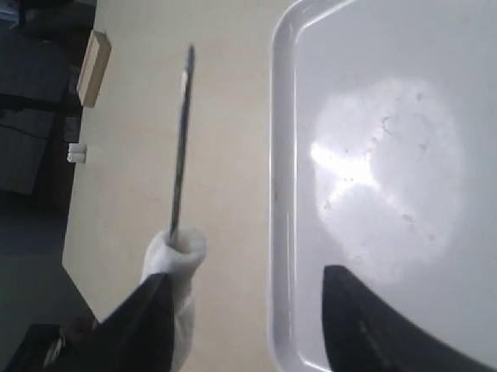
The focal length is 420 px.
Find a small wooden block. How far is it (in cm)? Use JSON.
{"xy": [98, 50], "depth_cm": 63.6}
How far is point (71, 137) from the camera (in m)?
1.611
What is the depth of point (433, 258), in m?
0.205
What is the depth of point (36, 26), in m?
1.557
